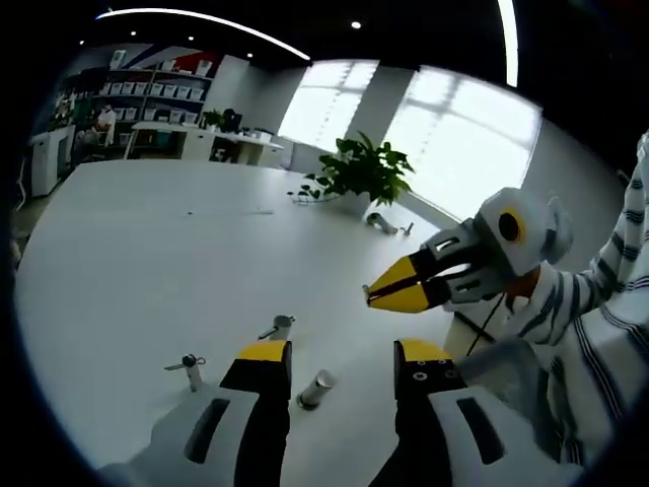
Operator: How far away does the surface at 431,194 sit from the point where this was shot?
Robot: About 230.9 cm.
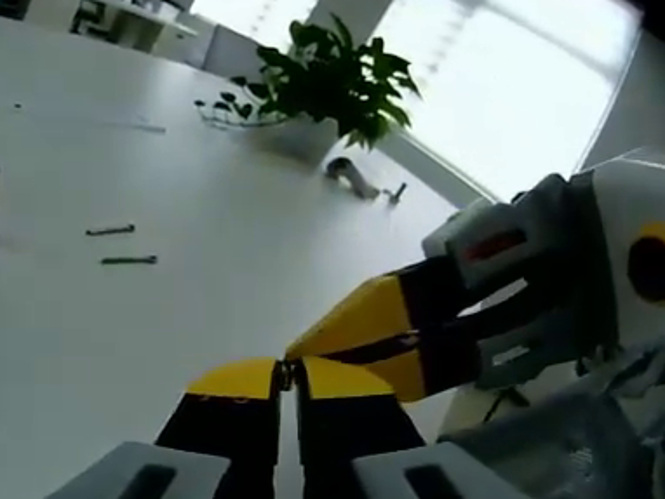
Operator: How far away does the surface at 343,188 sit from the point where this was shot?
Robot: About 87.7 cm.
